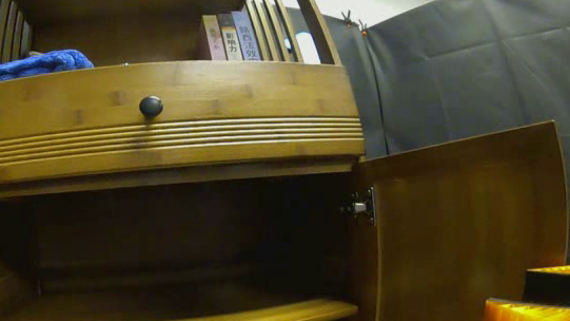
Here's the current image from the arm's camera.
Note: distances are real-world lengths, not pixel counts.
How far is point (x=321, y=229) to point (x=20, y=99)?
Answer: Point (x=20, y=99) lies at a distance from point (x=321, y=229) of about 485 mm.
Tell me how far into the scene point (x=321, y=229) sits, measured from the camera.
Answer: The distance from the camera to point (x=321, y=229) is 540 mm.
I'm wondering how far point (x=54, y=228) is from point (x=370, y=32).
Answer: The actual distance between point (x=370, y=32) and point (x=54, y=228) is close to 1482 mm.
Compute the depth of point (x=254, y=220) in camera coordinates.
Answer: In camera coordinates, point (x=254, y=220) has a depth of 755 mm.
